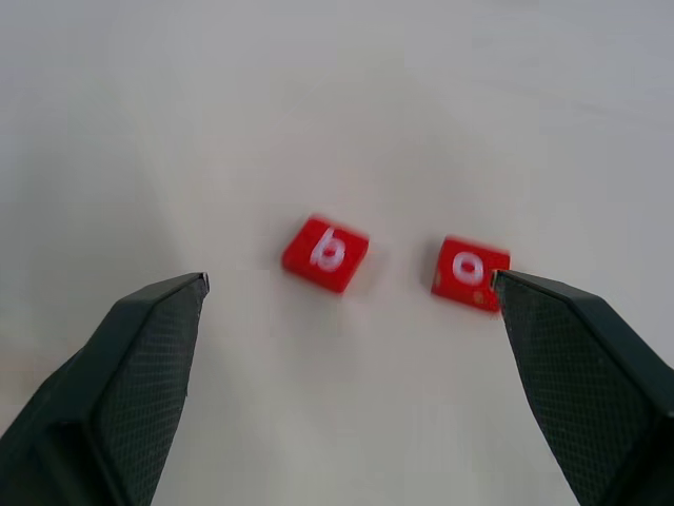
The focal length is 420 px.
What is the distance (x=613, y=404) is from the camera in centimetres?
6.2

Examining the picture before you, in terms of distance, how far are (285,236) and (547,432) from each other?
5.69 inches

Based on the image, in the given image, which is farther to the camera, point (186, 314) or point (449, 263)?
point (449, 263)

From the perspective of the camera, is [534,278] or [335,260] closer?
[534,278]

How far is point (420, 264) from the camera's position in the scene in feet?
0.657

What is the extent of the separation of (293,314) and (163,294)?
0.106 m

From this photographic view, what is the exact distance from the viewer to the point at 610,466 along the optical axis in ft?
0.204

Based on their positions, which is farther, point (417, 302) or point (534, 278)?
point (417, 302)

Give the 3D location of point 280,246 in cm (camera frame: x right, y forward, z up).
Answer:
(-2.4, 19.9, 0.3)

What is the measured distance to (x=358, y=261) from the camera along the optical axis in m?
0.190

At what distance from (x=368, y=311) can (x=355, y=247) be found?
1.19 inches

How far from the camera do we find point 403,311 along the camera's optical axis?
187 mm

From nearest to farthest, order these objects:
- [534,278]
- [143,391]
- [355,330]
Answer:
[143,391], [534,278], [355,330]

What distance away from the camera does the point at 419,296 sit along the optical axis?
0.191 metres

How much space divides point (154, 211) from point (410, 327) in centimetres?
14.5

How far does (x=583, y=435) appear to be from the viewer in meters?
0.068

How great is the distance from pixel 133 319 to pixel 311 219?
0.142 m

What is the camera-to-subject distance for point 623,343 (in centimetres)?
6.5

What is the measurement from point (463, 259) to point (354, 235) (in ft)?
0.168

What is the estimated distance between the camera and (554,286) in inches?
3.29

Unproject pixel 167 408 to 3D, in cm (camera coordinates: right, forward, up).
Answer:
(-3.0, 7.7, -2.9)

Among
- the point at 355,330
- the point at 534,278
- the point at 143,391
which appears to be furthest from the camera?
the point at 355,330

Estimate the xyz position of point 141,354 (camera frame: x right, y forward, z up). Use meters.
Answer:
(-0.030, 0.066, -0.016)
